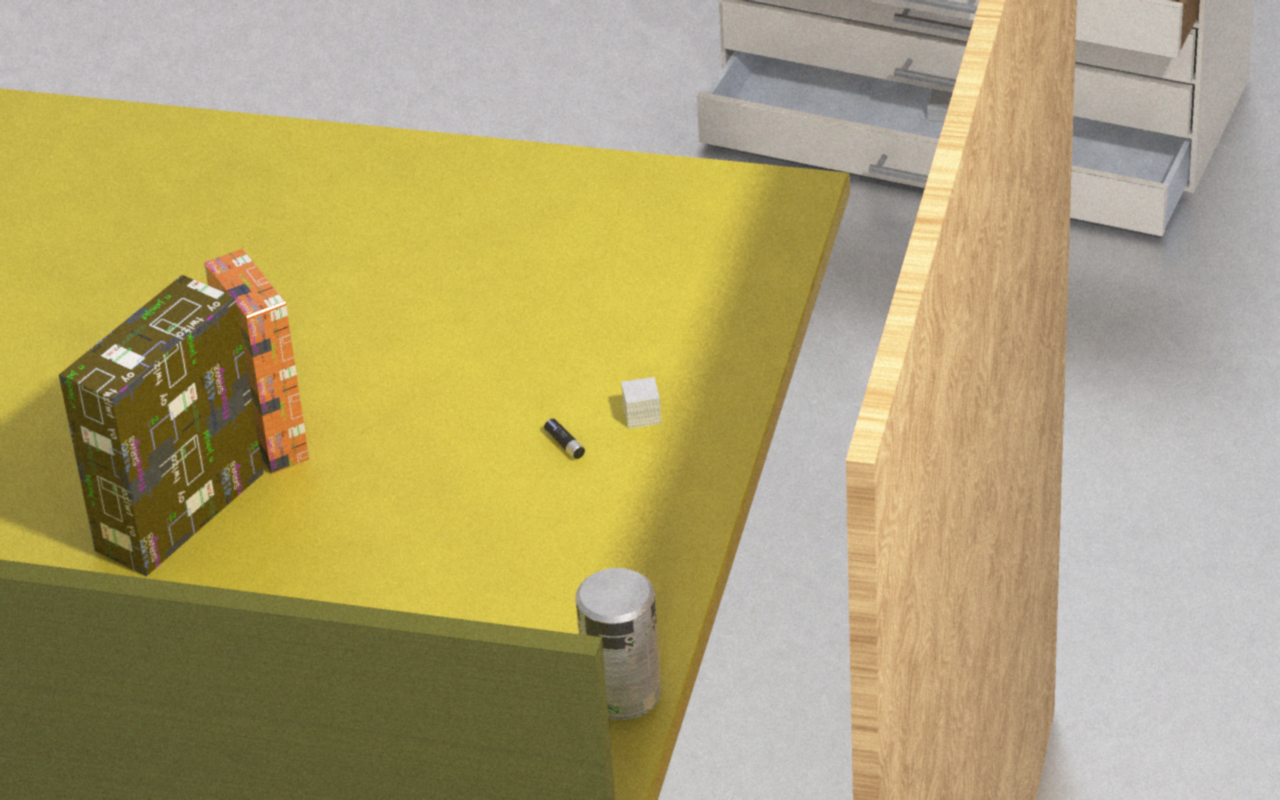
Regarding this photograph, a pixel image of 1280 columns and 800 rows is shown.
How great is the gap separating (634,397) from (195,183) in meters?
0.604

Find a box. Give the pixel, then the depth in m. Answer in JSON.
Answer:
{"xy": [162, 424], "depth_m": 3.138}

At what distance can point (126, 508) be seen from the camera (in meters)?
3.152

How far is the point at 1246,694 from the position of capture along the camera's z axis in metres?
4.047

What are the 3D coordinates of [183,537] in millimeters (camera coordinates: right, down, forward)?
(-411, 124, 3225)

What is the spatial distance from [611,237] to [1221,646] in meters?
1.000

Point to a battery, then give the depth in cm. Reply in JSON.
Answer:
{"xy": [564, 439], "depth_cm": 329.2}

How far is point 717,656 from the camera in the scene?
13.577ft

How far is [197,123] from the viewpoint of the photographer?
3.726 meters

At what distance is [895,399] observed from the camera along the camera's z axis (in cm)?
252.6

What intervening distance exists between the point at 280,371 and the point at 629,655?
46.9 cm

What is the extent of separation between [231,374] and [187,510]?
0.130 m

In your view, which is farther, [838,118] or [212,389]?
[838,118]

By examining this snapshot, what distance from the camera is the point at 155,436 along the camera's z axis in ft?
10.286

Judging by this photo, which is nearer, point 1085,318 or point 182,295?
point 182,295

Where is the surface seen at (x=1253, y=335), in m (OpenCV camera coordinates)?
(0.776, -0.082, 4.528)

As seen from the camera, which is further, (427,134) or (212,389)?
(427,134)

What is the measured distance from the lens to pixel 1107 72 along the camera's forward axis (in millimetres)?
4682

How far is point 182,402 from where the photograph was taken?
3.151 m
